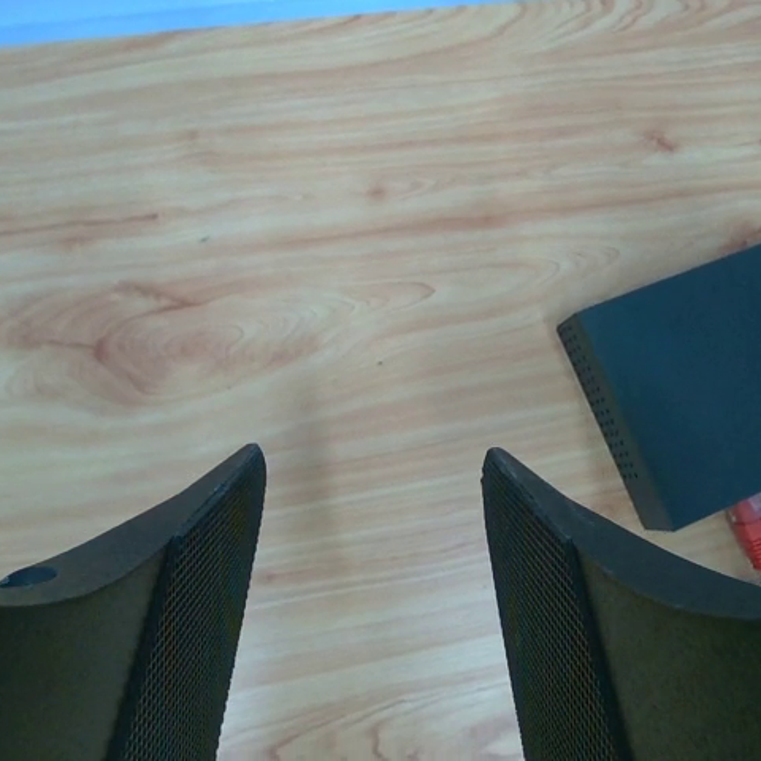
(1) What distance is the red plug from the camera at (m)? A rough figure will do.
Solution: 0.26 meters
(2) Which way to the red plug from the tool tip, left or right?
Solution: right
